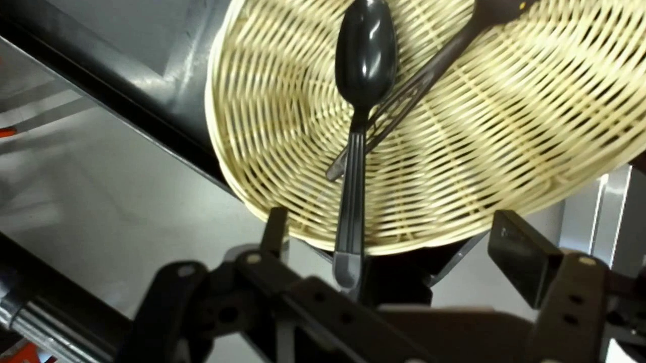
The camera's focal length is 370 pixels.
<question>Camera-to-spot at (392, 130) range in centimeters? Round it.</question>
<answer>22cm</answer>
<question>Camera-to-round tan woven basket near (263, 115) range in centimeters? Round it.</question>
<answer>22cm</answer>
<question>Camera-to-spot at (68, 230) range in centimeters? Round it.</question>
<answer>156cm</answer>
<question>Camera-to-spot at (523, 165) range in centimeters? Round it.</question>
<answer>19cm</answer>
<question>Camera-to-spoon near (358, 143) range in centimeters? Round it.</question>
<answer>22cm</answer>
